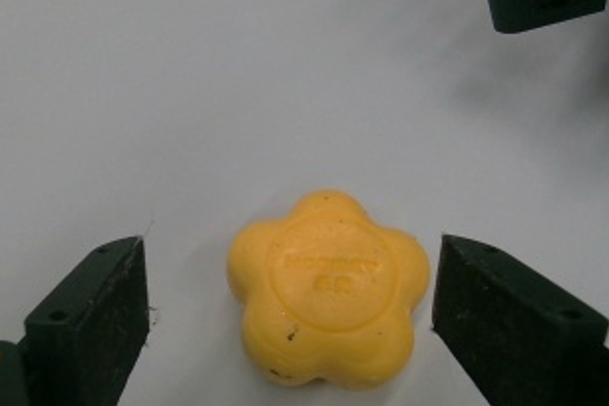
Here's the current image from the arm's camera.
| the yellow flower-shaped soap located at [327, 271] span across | 59 mm. |
